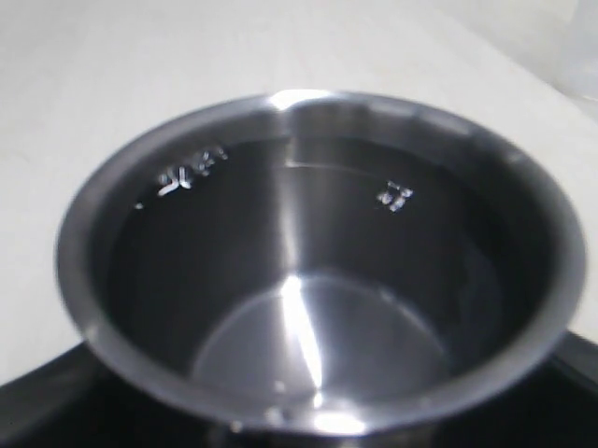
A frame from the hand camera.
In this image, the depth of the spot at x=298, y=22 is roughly fourteen inches.
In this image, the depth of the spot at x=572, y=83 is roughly eleven inches.
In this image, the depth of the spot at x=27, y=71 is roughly eleven inches.
